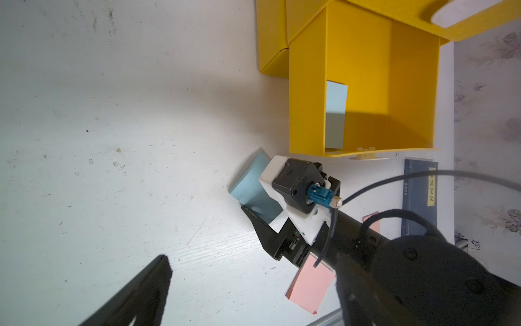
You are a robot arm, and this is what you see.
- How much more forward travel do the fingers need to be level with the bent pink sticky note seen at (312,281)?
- Approx. 140 mm
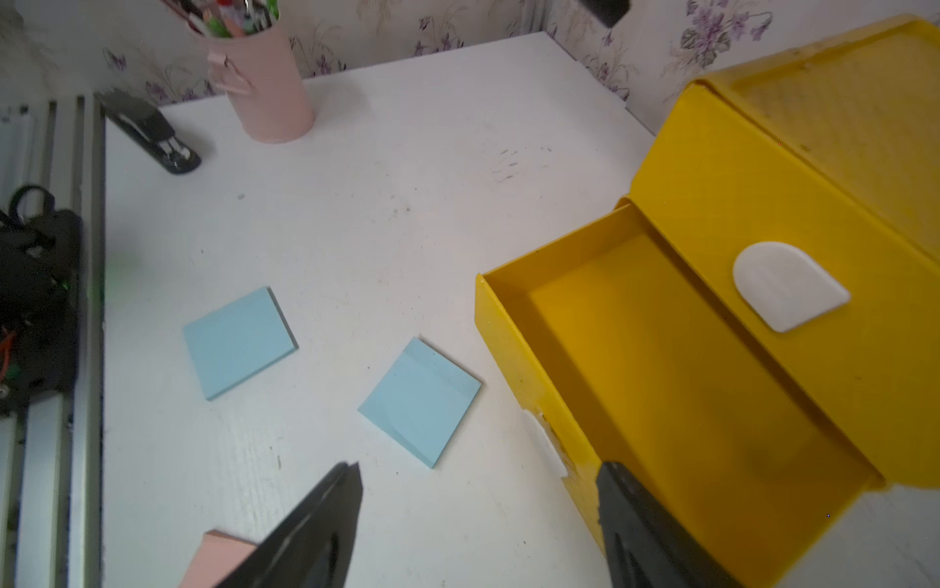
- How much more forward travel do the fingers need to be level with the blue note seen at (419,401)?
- Approx. 156 mm
